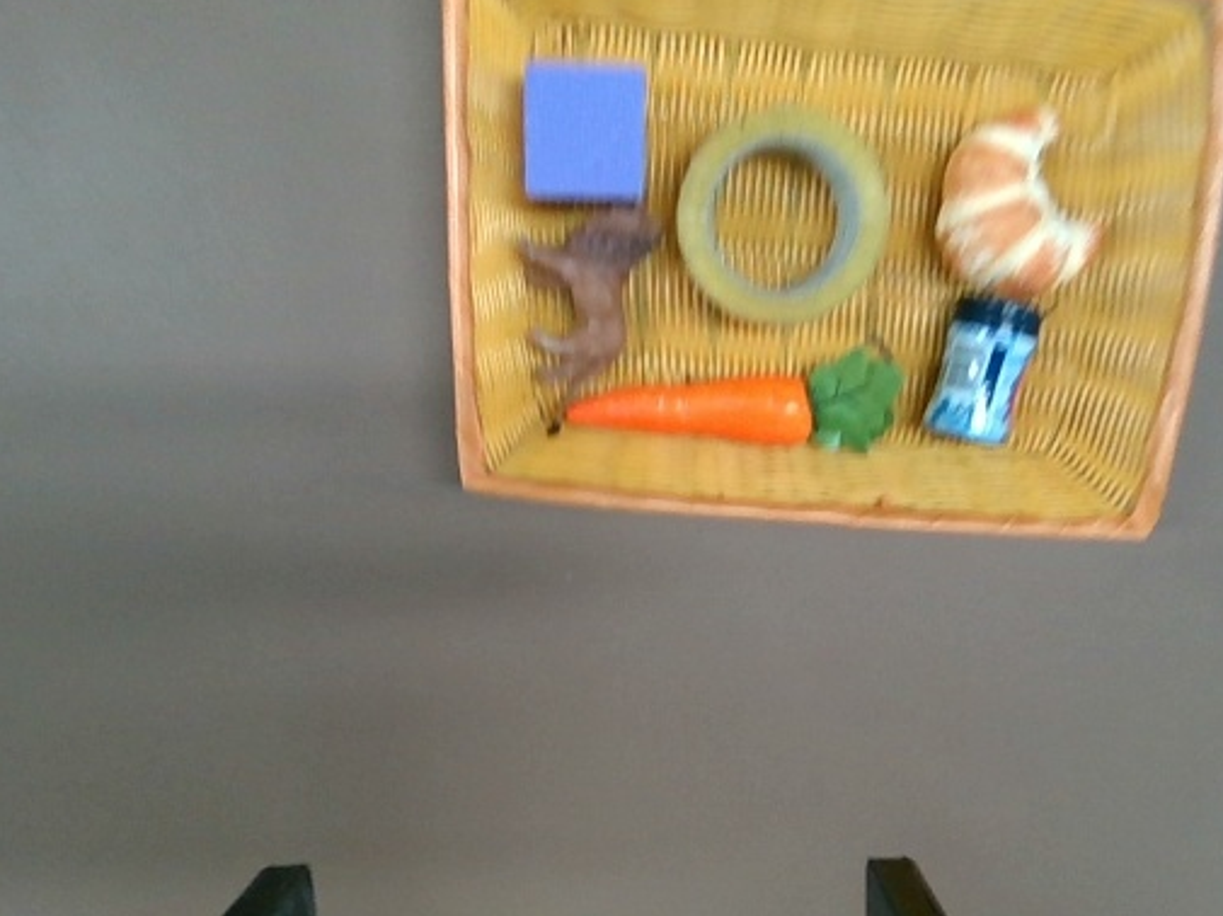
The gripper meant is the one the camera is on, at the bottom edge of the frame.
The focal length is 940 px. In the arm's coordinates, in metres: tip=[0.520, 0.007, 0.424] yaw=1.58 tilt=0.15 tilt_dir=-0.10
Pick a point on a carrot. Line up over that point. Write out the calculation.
Carrot: at (836, 408)
Where the gripper would land: (641, 461)
Gap right in the image ≈ 0.112 m
Gap up in the image ≈ 0.028 m
Image right, in the arm's axes = (cos(yaw), sin(yaw)) = (cos(1.58), sin(1.58)) = (-0.009, 1.000)
Image up, in the arm's axes = (-sin(yaw), cos(yaw)) = (-1.000, -0.009)
Move = gap right · image right + gap up · image up = 0.112 · (-0.009, 1.000) + 0.028 · (-1.000, -0.009) = (-0.029, 0.112) m
Goal = tip + move = (0.520, 0.007) + (-0.029, 0.112) = (0.491, 0.119) m
Distance to move = √((-0.029)² + 0.112²) = 0.116 m
Already lined up (within 0.02 m)? 0.116 ≥ 0.02, so no
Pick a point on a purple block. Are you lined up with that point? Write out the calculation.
Purple block: at (584, 107)
Where the gripper would land: (641, 461)
Gap right in the image ≈ -0.023 m
Gap up in the image ≈ 0.182 m
Image right, in the arm's axes = (cos(yaw), sin(yaw)) = (cos(1.58), sin(1.58)) = (-0.009, 1.000)
Image up, in the arm's axes = (-sin(yaw), cos(yaw)) = (-1.000, -0.009)
Move = gap right · image right + gap up · image up = -0.023 · (-0.009, 1.000) + 0.182 · (-1.000, -0.009) = (-0.182, -0.025) m
Goal = tip + move = (0.520, 0.007) + (-0.182, -0.025) = (0.338, -0.018) m
Distance to move = √((-0.182)² + (-0.025)²) = 0.184 m
Lined up (within 0.02 m)? 0.184 ≥ 0.02, so no
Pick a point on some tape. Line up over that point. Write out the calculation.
Tape: at (800, 132)
Where the gripper would land: (641, 461)
Gap right in the image ≈ 0.086 m
Gap up in the image ≈ 0.173 m
Image right, in the arm's axes = (cos(yaw), sin(yaw)) = (cos(1.58), sin(1.58)) = (-0.009, 1.000)
Image up, in the arm's axes = (-sin(yaw), cos(yaw)) = (-1.000, -0.009)
Move = gap right · image right + gap up · image up = 0.086 · (-0.009, 1.000) + 0.173 · (-1.000, -0.009) = (-0.174, 0.084) m
Goal = tip + move = (0.520, 0.007) + (-0.174, 0.084) = (0.346, 0.091) m
Distance to move = √((-0.174)² + 0.084²) = 0.193 m
Already lined up (within 0.02 m)? 0.193 ≥ 0.02, so no
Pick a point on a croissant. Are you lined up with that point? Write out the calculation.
Croissant: at (1003, 233)
Where the gripper would land: (641, 461)
Gap right in the image ≈ 0.196 m
Gap up in the image ≈ 0.121 m
Image right, in the arm's axes = (cos(yaw), sin(yaw)) = (cos(1.58), sin(1.58)) = (-0.009, 1.000)
Image up, in the arm's axes = (-sin(yaw), cos(yaw)) = (-1.000, -0.009)
Move = gap right · image right + gap up · image up = 0.196 · (-0.009, 1.000) + 0.121 · (-1.000, -0.009) = (-0.123, 0.195) m
Goal = tip + move = (0.520, 0.007) + (-0.123, 0.195) = (0.397, 0.202) m
Distance to move = √((-0.123)² + 0.195²) = 0.231 m
Lined up (within 0.02 m)? 0.231 ≥ 0.02, so no
